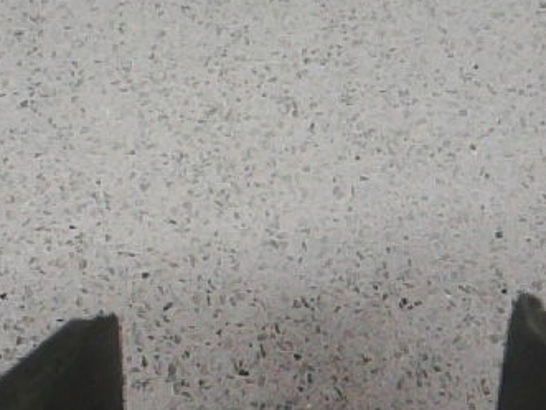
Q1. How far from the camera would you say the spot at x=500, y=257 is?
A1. Around 270 millimetres

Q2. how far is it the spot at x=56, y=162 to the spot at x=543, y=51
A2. Around 181 millimetres

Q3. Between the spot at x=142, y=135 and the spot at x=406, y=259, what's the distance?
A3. Around 103 millimetres

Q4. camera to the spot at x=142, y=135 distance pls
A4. Around 290 millimetres

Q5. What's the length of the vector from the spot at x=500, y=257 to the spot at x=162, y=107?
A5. Around 130 millimetres

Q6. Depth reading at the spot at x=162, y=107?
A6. Around 293 millimetres

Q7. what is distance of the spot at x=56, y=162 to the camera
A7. Around 288 millimetres

